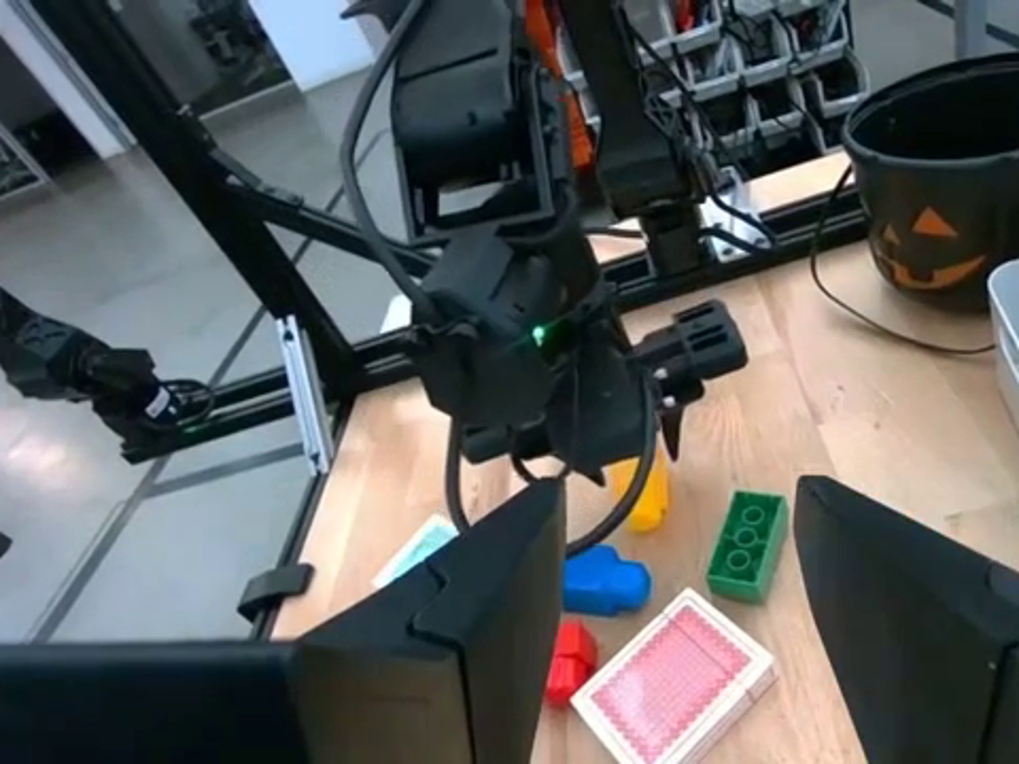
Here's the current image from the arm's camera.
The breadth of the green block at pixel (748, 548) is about 0.03 m.
